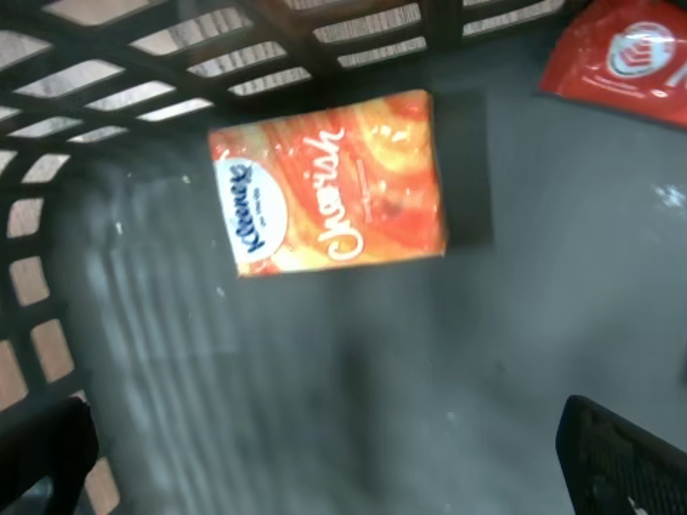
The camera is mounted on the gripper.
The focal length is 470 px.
the red wrapper near <646, 62> lateral side vs the fingertips - Right.
forward gap from fingertips along the approach axis to the red wrapper near <646, 62> - 66 mm.
